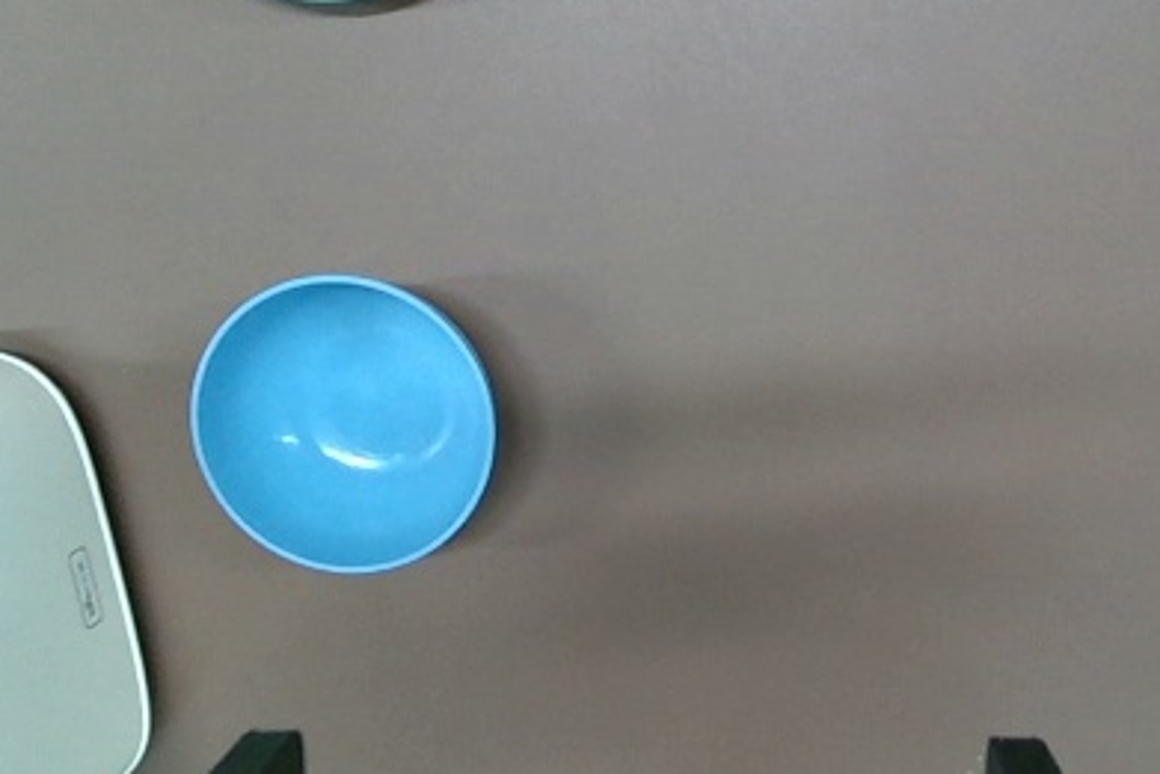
The camera is separated from the blue bowl located at (342, 416) by 54.6 cm.
Edge to edge, the blue bowl located at (342, 416) spans 13.3 cm.
